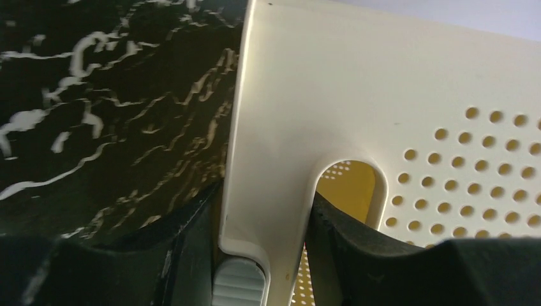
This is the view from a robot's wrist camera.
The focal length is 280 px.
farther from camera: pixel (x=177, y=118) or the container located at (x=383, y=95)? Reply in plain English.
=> Of the pair pixel (x=177, y=118) and the container located at (x=383, y=95), the one farther out is pixel (x=177, y=118).
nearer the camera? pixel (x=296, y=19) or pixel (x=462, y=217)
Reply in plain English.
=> Pixel (x=296, y=19) and pixel (x=462, y=217) differ in depth, and the closer of them is pixel (x=296, y=19).
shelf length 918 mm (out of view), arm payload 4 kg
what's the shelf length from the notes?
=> The shelf length is given as 918 mm.
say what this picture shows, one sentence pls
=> A gripper is at the edge of a white perforated plastic basket, next to a dark marbled surface.
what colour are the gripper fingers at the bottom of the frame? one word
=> Black
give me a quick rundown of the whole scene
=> A white plastic basket with rows of round holes and a handle cutout fills the right side of the view. Dark gripper fingers sit at the bottom on either side of the basket's edge. The surface on the left is black with pale, marble-like veins.
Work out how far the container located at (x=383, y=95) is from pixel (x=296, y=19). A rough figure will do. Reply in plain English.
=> The distance of the container located at (x=383, y=95) from pixel (x=296, y=19) is about 46 mm.
